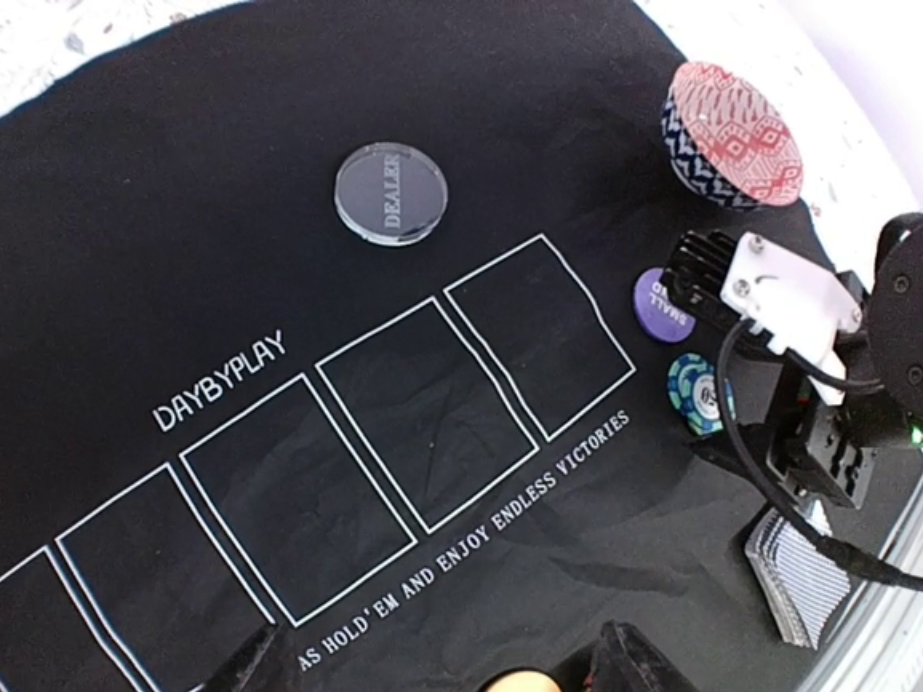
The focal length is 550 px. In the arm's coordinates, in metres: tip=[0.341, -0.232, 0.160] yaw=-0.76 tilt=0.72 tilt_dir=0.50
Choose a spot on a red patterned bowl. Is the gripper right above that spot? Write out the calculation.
Red patterned bowl: at (730, 143)
Spot straight below the gripper: (360, 564)
Error right in the image ≈ 0.256 m
Error up in the image ≈ 0.281 m
Image right, in the arm's axes = (cos(yaw), sin(yaw)) = (cos(-0.76), sin(-0.76)) = (0.725, -0.689)
Image up, in the arm's axes = (-sin(yaw), cos(yaw)) = (0.689, 0.725)
Move = error right × image right + error up × image up = 0.256 × (0.725, -0.689) + 0.281 × (0.689, 0.725) = (0.379, 0.027) m
New position = tip + move = (0.341, -0.232) + (0.379, 0.027) = (0.720, -0.205) m
Length of the move = √(0.379² + 0.027²) = 0.380 m
Lined up (within 0.02 m)? 0.380 ≥ 0.02, so no
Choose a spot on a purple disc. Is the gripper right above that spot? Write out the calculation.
Purple disc: at (666, 323)
Spot straight below the gripper: (360, 564)
Error right in the image ≈ 0.175 m
Error up in the image ≈ 0.131 m
Image right, in the arm's axes = (cos(yaw), sin(yaw)) = (cos(-0.76), sin(-0.76)) = (0.725, -0.689)
Image up, in the arm's axes = (-sin(yaw), cos(yaw)) = (0.689, 0.725)
Move = error right × image right + error up × image up = 0.175 × (0.725, -0.689) + 0.131 × (0.689, 0.725) = (0.217, -0.026) m
New position = tip + move = (0.341, -0.232) + (0.217, -0.026) = (0.558, -0.258) m
Length of the move = √(0.217² + (-0.026)²) = 0.219 m
Lined up (within 0.02 m)? 0.219 ≥ 0.02, so no
